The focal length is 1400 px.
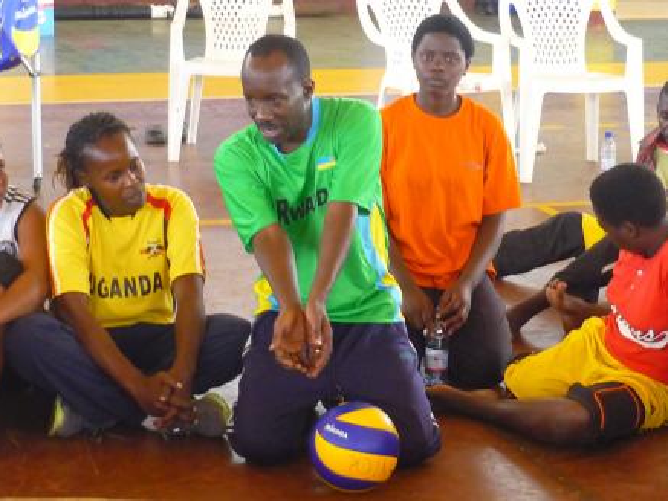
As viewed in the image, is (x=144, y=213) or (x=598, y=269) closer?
(x=144, y=213)

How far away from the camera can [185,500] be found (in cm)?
377

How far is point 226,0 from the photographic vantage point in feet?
28.8

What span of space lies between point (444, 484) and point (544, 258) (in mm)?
1925

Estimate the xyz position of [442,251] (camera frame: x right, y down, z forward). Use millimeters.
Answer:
(362, 3, 4681)

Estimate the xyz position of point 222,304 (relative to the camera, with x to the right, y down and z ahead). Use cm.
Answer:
(-43, 21, 544)

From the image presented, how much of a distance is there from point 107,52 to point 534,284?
24.6ft

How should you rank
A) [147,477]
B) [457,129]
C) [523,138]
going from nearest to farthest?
[147,477] → [457,129] → [523,138]

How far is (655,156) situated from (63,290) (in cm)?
225

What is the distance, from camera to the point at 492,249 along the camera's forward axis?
465cm

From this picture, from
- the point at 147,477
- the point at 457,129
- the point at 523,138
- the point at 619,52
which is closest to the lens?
the point at 147,477

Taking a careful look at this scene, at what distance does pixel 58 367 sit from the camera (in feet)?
13.4

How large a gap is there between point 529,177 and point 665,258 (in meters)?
3.68

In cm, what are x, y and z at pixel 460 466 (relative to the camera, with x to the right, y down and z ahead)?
(36, 61, 398)

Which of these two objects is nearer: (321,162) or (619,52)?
(321,162)

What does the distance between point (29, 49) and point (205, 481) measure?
3320 mm

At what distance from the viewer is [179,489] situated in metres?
3.84

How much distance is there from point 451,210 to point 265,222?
3.29 ft

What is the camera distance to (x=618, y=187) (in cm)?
406

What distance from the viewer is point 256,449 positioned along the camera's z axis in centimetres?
394

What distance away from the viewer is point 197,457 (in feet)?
13.4

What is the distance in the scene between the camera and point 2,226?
13.8ft

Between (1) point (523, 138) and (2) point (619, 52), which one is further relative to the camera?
(2) point (619, 52)
